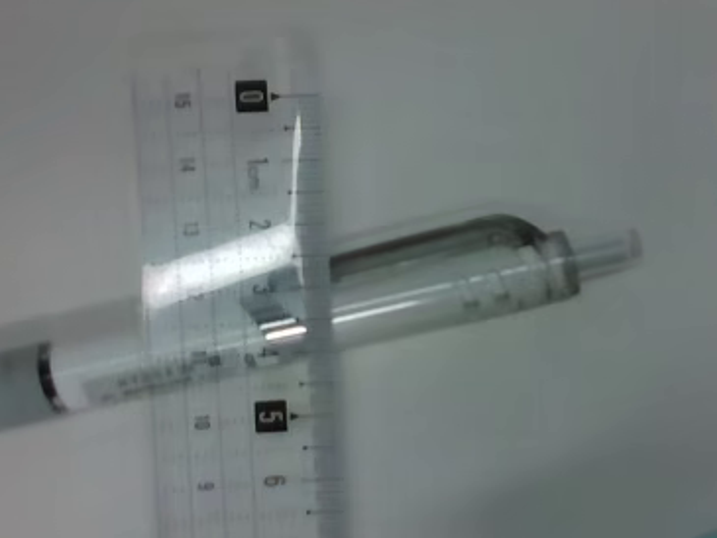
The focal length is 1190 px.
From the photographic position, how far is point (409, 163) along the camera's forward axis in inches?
7.89

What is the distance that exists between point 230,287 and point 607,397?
6.4cm

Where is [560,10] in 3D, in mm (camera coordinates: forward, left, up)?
(203, -34, 44)

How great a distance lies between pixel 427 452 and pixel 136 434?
0.154 feet

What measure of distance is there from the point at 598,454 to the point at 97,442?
81mm

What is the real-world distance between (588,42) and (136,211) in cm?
8.1

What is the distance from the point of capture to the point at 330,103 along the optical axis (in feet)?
0.667

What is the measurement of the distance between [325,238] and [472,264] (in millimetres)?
25

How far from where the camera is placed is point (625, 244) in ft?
0.640

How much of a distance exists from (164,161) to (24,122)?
0.024 m

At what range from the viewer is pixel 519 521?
7.46 inches

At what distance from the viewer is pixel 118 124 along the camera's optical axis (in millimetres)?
205

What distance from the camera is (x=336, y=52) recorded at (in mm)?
205

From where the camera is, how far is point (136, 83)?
0.206m

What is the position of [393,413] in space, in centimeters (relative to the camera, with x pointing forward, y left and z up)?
(19.4, -0.6, -2.4)

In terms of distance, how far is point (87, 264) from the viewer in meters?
0.202

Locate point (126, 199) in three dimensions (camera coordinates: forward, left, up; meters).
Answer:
(0.203, 0.038, 0.011)

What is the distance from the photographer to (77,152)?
0.205 metres
